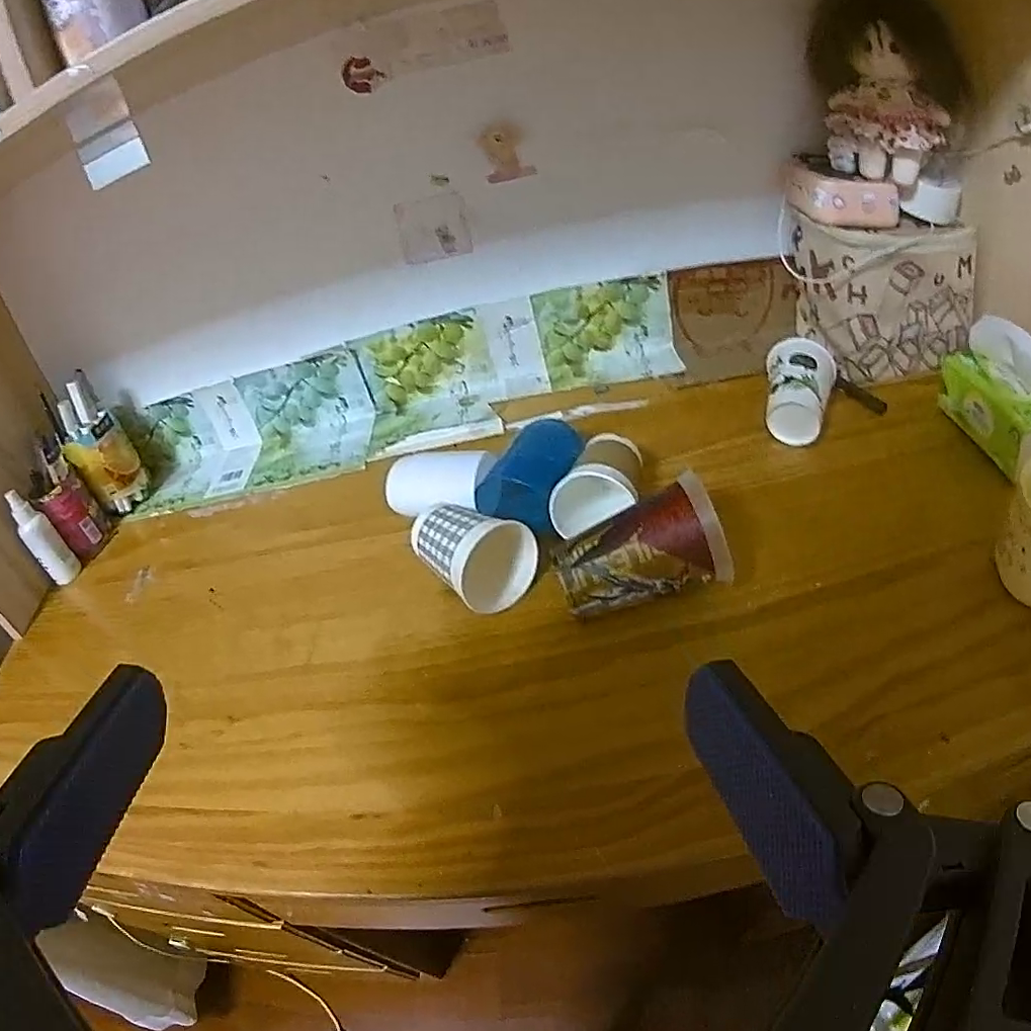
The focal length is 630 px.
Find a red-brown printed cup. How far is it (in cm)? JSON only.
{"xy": [641, 552], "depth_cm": 38.0}
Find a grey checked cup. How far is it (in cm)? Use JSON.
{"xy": [475, 547], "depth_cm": 42.4}
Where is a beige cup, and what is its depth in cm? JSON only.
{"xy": [596, 492], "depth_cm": 44.9}
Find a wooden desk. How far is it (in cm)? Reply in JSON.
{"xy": [368, 684], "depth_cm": 43.5}
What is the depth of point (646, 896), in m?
0.30
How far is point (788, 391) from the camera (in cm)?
47.3
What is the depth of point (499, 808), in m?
0.33
